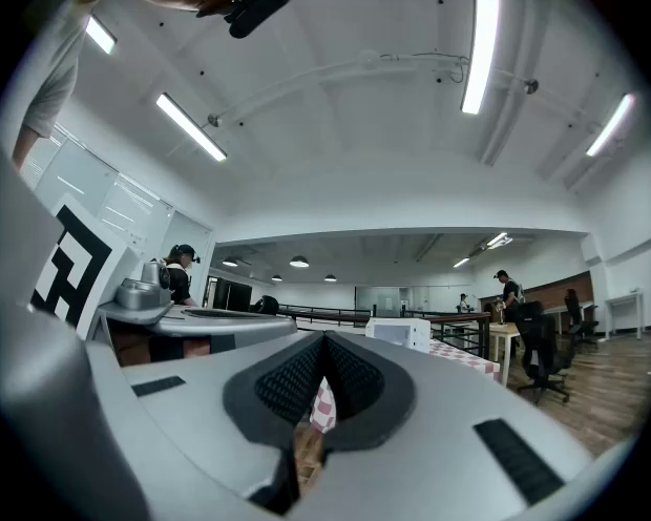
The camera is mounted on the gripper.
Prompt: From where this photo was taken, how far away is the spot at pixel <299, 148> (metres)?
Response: It's roughly 2.623 m from the lens.

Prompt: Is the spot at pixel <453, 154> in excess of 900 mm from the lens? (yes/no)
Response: yes

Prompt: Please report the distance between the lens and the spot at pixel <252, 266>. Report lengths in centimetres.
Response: It's about 591.9 cm away.

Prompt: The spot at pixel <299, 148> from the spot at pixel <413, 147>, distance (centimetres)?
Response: My estimate is 210.5 cm.

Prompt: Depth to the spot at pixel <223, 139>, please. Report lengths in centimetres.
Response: 218.8 cm, roughly.

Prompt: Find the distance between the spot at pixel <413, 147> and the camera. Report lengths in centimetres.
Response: About 226.0 cm.

